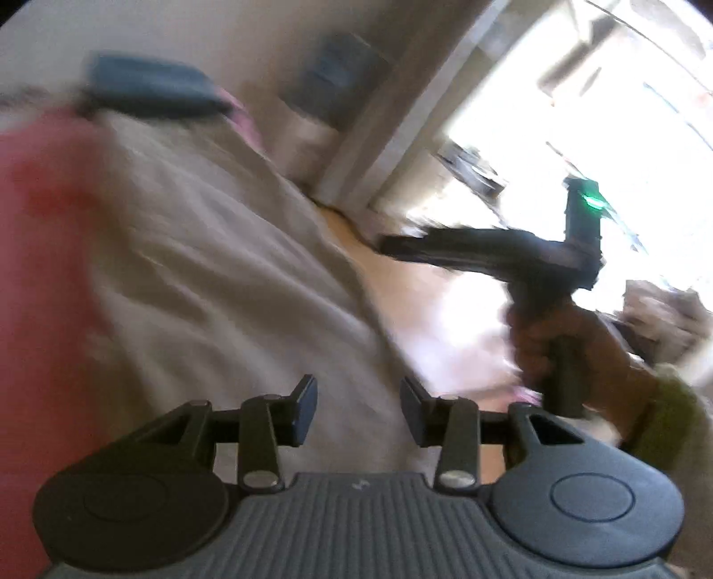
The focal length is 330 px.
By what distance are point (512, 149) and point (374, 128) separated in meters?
1.245

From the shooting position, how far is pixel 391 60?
111.9 cm

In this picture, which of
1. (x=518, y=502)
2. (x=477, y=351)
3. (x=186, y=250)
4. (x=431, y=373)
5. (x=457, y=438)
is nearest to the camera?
(x=518, y=502)

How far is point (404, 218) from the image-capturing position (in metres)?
1.942

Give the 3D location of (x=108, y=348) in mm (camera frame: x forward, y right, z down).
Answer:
(138, -137, 22)

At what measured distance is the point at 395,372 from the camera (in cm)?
27.5

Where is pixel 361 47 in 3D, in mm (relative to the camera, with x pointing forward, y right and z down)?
(1027, -13, -1030)

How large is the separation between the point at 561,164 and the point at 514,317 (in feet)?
9.005

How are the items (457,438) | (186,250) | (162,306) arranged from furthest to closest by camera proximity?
(186,250), (162,306), (457,438)

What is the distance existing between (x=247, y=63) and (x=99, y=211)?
1294mm

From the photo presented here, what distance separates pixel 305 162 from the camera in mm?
1412

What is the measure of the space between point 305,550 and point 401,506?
0.020 meters

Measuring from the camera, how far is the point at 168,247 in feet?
0.702

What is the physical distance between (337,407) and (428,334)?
1200 mm

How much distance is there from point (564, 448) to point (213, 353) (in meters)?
0.185

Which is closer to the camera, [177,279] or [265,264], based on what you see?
[177,279]

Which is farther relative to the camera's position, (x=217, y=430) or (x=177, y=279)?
(x=177, y=279)

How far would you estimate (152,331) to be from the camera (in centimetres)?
16.3

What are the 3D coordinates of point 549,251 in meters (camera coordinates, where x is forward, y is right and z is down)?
(0.185, 0.117, -0.035)

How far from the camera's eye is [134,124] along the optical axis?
265 mm

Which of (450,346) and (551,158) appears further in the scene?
(551,158)

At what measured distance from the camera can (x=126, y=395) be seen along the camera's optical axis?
13.3cm

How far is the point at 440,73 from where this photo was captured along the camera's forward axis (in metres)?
1.096
